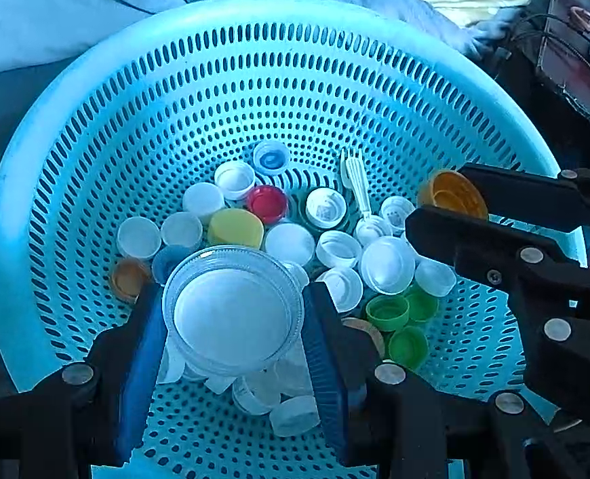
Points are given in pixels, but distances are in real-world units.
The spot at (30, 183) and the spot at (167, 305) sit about 14.3 centimetres from each other.
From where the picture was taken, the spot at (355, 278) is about 29.3 centimetres away.
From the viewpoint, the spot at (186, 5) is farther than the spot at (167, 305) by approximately 15.1 centimetres.
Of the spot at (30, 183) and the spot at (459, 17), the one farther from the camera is the spot at (459, 17).
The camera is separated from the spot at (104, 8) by 38.3 centimetres.
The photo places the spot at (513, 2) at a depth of 49.2 centimetres.
